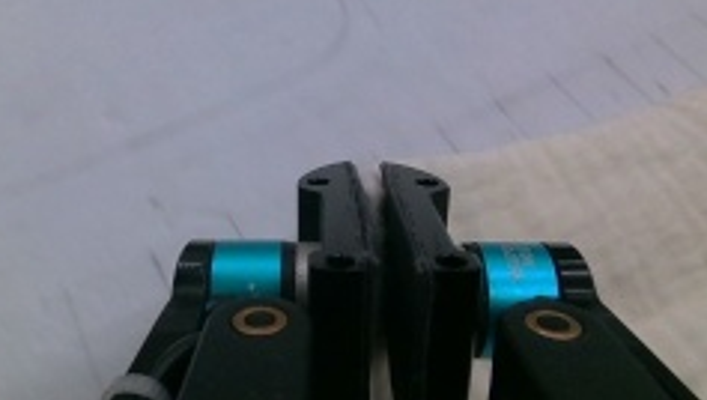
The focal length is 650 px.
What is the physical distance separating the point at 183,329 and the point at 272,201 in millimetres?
78

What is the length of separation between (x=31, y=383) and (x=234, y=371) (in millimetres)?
83

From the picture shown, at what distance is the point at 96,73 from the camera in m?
0.169

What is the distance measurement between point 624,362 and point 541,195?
9.9 centimetres

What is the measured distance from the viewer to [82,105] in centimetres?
16.2

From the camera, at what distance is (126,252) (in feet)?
0.463

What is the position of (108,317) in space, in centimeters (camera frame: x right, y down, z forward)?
(-5.1, 2.5, 13.2)

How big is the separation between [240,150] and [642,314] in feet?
0.327

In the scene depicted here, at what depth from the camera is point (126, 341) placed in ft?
0.427

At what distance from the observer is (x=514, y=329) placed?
7.1 centimetres

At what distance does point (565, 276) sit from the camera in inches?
3.24

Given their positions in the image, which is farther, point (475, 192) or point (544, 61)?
point (544, 61)

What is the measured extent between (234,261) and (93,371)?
62mm

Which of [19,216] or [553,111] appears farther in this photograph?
[553,111]

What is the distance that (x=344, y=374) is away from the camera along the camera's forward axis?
8.1cm

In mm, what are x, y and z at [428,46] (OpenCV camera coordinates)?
(21, -44, 187)

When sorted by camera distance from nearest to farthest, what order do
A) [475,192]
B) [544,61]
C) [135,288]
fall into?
[135,288], [475,192], [544,61]

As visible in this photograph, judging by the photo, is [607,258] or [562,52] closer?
[607,258]

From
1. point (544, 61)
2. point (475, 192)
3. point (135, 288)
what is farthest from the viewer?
point (544, 61)

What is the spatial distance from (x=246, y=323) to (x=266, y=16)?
0.136m

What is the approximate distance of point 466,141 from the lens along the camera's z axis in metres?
0.169

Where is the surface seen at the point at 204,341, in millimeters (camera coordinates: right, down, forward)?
(-15, 14, 65)

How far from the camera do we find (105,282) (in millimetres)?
137
